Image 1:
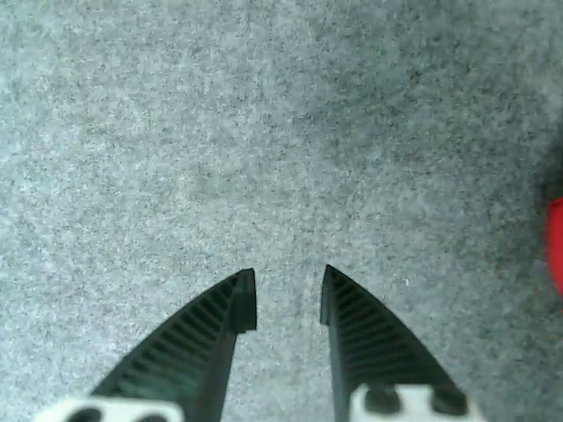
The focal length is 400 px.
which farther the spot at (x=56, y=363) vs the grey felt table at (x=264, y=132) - The spot at (x=56, y=363)
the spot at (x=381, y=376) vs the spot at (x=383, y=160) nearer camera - The spot at (x=381, y=376)
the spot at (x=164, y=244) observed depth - 8.4 in
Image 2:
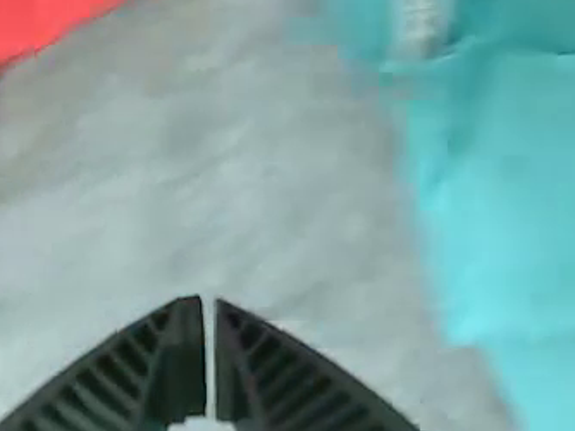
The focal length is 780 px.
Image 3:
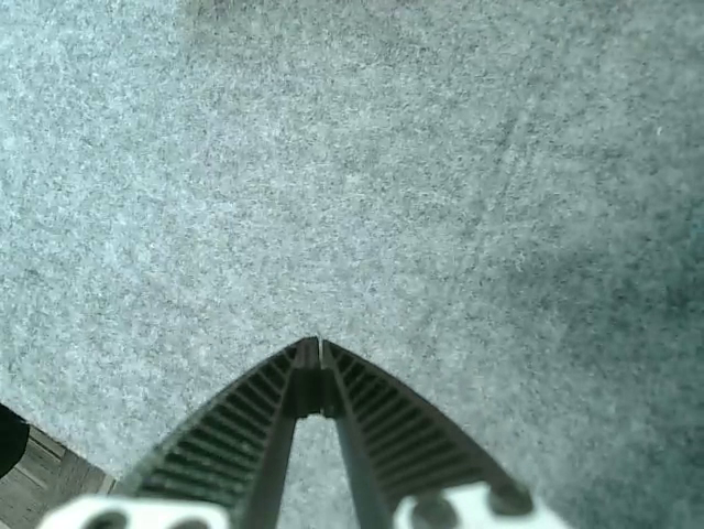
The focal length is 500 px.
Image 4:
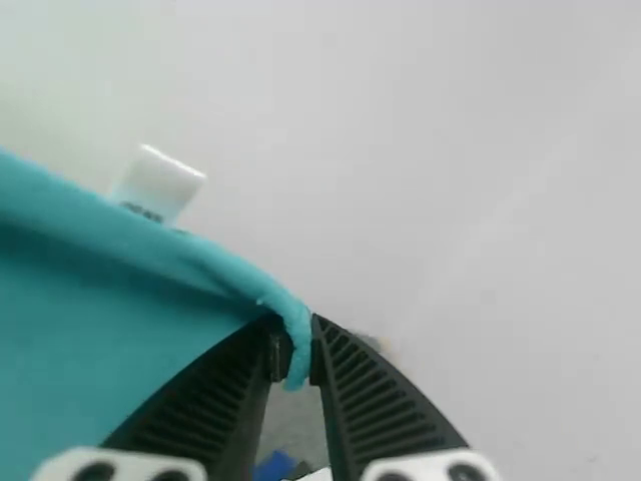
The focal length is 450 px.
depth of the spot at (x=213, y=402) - 3.6 in
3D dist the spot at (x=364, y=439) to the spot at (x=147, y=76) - 18.7 in
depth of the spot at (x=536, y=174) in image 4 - 25.6 in
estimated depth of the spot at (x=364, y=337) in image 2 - 9.7 in
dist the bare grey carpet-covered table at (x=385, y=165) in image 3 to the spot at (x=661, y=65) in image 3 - 4.8 in
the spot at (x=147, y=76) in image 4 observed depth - 18.3 in
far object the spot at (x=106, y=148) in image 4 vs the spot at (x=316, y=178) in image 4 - The spot at (x=316, y=178) in image 4
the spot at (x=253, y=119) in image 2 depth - 9.6 in
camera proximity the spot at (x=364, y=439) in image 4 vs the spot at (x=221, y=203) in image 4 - The spot at (x=364, y=439) in image 4
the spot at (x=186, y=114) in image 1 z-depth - 7.8 in
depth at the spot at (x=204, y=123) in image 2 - 9.7 in
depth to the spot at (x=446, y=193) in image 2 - 9.3 in
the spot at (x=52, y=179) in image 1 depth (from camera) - 8.2 in
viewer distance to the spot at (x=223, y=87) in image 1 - 7.6 in
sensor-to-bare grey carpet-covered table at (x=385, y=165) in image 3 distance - 9.3 in
